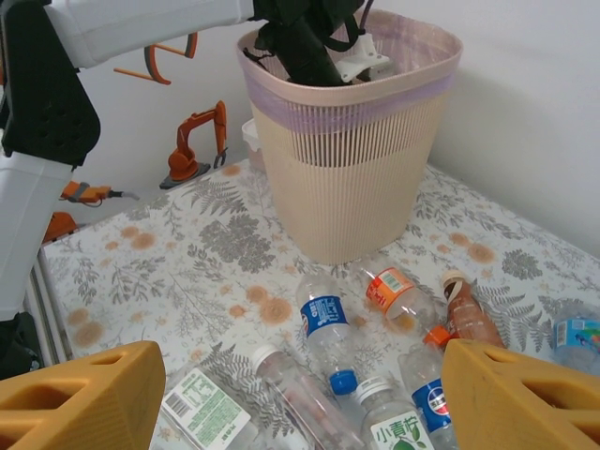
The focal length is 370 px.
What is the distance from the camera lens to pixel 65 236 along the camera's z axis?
0.71m

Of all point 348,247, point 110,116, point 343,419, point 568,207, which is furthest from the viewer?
point 110,116

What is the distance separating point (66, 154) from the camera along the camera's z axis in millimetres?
316

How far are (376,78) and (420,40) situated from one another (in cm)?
9.2

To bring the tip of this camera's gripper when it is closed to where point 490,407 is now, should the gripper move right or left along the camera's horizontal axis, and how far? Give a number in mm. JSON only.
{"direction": "right", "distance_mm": 37}

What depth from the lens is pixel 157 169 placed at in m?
0.79

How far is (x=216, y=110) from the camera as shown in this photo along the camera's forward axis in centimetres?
79.8

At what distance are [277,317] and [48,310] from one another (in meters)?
0.35

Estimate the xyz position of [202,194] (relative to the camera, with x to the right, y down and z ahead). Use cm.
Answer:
(-19.5, -5.9, 73.7)

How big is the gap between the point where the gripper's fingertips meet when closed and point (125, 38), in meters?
0.33

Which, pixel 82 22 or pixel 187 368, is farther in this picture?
pixel 187 368

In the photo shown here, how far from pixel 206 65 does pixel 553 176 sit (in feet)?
2.19

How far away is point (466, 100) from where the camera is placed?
69.5cm

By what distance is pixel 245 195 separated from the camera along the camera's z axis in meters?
0.73

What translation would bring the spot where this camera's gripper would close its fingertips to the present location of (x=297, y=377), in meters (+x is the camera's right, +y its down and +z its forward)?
(-0.004, 0.135, 0.312)

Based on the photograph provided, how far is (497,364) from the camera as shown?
0.08 meters

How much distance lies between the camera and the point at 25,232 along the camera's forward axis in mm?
332

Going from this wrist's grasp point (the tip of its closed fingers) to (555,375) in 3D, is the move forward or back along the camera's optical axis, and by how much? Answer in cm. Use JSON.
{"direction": "back", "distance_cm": 2.2}

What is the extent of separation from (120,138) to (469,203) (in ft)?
2.20

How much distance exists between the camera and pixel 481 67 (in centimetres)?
64.5

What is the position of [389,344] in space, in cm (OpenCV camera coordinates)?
(11.7, 16.0, 48.8)

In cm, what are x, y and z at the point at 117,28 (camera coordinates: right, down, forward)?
(-15.2, -16.2, 30.3)

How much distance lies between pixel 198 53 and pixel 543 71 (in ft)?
1.96

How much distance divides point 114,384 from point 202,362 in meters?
0.45

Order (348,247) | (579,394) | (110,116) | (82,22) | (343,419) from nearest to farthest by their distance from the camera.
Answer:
(579,394), (82,22), (343,419), (348,247), (110,116)

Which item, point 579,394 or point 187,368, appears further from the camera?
point 187,368

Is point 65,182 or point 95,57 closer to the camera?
point 95,57
